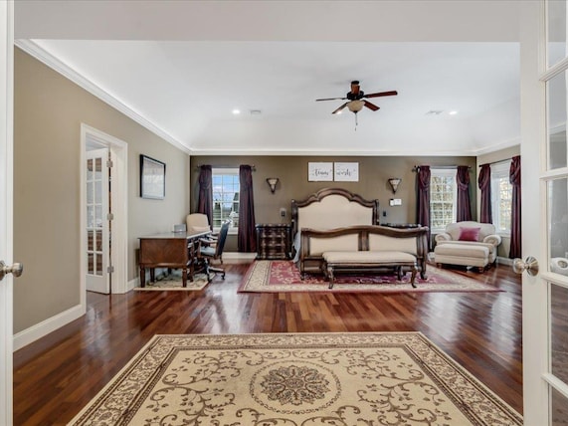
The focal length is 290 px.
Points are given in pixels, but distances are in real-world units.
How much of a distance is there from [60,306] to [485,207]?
762 centimetres

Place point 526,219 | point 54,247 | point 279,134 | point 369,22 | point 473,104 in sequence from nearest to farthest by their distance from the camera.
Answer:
point 526,219, point 369,22, point 54,247, point 473,104, point 279,134

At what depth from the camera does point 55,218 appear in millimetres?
2757

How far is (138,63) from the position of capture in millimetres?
3419

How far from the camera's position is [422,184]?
22.3ft

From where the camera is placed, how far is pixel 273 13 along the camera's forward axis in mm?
1961

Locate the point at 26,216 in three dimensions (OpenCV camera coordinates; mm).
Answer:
(-2155, 30, 2433)

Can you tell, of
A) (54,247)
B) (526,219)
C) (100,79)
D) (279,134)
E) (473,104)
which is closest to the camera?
(526,219)

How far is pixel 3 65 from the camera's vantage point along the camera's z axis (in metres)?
0.93

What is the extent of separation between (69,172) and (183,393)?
2465mm

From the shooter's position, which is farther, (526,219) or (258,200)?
(258,200)

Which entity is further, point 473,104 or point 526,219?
point 473,104

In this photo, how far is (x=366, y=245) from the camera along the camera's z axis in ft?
15.0

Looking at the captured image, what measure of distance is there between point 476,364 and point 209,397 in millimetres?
1864

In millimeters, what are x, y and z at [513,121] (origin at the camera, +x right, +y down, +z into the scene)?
(4288, -1698, 5415)

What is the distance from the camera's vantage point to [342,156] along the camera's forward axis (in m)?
6.91

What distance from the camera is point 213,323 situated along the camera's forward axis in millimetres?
2827

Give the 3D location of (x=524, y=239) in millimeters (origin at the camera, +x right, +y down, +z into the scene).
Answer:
(846, 93, 1019)

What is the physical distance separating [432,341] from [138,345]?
243 cm

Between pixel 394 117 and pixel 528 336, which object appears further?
pixel 394 117

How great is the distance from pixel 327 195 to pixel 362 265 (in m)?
2.71

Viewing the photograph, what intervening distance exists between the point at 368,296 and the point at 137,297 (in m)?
2.97

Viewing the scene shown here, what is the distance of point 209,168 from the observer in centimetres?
668
